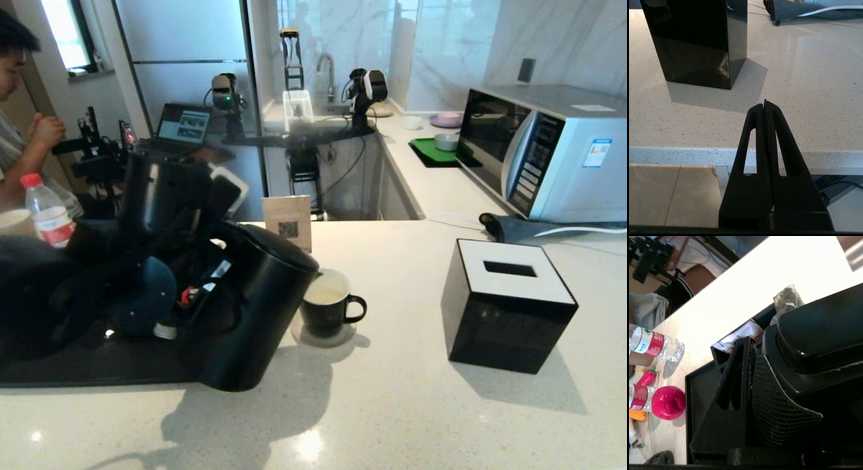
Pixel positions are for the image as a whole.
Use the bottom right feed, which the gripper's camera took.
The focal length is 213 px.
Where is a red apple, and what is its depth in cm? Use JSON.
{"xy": [668, 402], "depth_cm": 46.8}
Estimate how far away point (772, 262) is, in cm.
44.2
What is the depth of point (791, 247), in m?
0.419
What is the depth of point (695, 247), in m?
1.260
